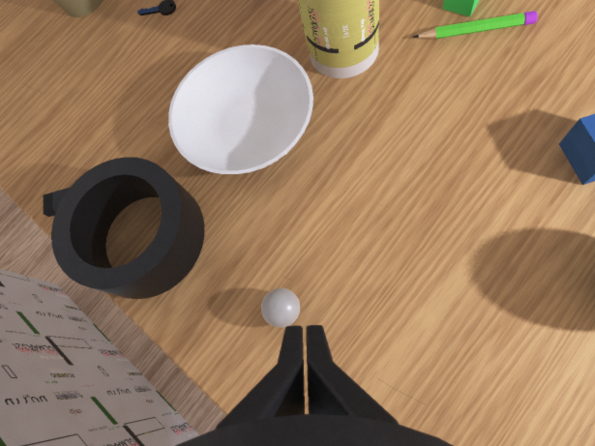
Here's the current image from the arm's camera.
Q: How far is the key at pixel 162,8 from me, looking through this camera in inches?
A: Around 18.0 in.
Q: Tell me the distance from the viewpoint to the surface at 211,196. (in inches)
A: Around 14.9 in.
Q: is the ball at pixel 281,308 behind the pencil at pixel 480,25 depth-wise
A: No.
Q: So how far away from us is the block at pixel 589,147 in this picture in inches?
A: Around 12.0 in.
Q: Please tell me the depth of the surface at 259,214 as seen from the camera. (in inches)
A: Around 14.4 in.
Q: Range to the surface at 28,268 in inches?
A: Around 52.9 in.
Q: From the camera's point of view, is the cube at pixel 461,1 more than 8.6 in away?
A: Yes.
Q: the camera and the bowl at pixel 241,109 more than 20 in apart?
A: No.
